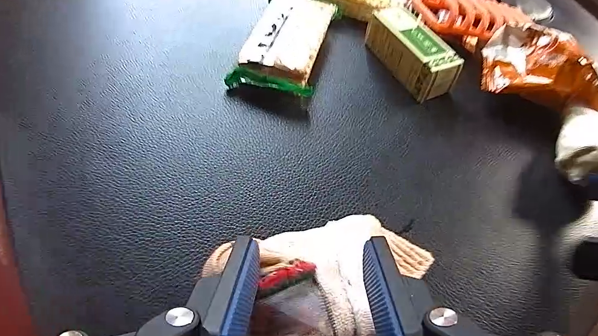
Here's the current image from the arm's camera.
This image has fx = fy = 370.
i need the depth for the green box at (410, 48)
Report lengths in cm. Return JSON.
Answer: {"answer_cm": 23.7}
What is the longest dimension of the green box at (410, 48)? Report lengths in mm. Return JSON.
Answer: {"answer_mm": 77}
